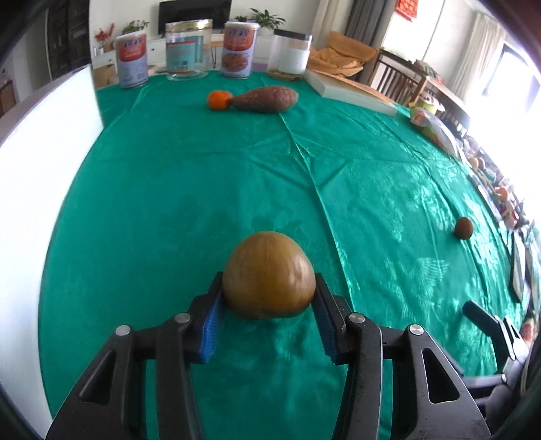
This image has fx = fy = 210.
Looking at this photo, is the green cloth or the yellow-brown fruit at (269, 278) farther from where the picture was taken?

The green cloth

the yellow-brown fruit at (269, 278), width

4.5 cm

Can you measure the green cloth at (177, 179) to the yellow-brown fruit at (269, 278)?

13.0 cm

